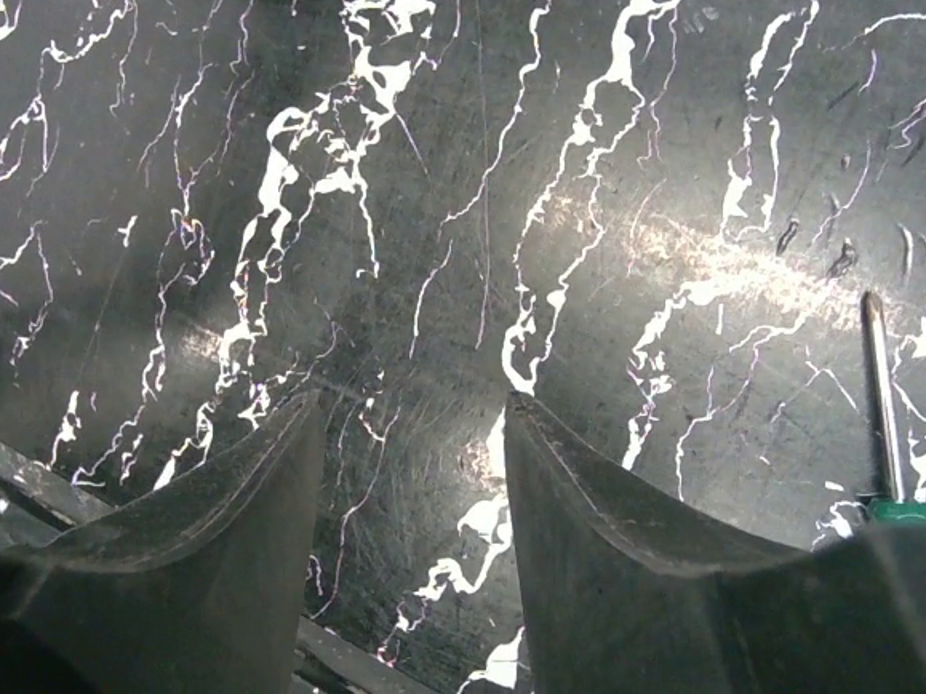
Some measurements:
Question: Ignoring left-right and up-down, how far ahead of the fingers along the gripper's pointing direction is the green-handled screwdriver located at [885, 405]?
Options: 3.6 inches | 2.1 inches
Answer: 2.1 inches

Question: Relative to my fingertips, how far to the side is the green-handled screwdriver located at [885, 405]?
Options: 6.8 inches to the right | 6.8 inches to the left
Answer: 6.8 inches to the right

